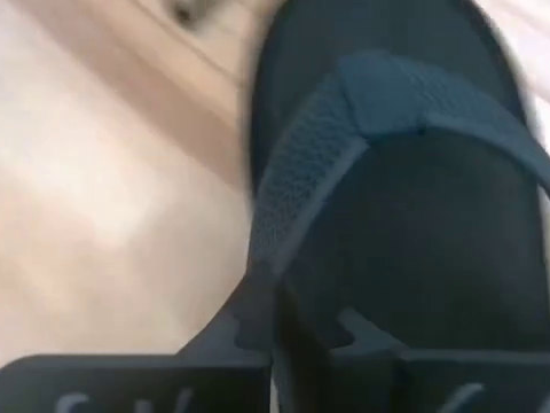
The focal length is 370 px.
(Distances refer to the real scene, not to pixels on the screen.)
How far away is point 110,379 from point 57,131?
0.211 metres

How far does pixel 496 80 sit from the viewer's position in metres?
0.191

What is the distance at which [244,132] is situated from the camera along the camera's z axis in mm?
198

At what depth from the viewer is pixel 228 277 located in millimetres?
187

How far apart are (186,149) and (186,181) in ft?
0.059

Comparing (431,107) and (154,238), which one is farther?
(154,238)

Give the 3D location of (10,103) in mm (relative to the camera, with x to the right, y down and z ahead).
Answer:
(-158, -62, 208)

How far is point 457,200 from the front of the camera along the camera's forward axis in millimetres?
173

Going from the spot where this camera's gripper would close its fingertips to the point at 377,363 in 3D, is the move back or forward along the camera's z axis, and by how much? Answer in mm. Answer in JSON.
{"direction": "back", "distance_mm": 63}

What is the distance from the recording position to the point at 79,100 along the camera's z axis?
0.678ft

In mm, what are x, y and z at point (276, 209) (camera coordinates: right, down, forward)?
(0, 1, 117)

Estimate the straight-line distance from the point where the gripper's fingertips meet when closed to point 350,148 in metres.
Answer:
0.046

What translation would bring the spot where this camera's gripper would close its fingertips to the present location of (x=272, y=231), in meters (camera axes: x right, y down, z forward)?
(-0.001, -0.011, 0.004)

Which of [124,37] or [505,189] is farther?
[124,37]

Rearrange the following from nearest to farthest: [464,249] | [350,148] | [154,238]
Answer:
[350,148]
[464,249]
[154,238]

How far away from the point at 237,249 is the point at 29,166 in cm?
13.0

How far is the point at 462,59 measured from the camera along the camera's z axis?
0.192 m

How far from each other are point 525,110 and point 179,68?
0.180 meters

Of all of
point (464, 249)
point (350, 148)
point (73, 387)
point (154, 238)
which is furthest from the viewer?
point (154, 238)

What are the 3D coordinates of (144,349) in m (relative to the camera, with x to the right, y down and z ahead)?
(-0.066, 0.072, 0.182)

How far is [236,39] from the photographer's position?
0.209 metres

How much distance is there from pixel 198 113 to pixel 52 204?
96mm

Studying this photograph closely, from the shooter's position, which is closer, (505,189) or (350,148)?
(350,148)

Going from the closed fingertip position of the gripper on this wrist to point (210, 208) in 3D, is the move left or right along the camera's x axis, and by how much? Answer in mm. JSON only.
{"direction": "left", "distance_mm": 34}

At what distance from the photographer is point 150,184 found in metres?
0.196

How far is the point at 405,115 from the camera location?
0.130 meters

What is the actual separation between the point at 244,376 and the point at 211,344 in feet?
0.087
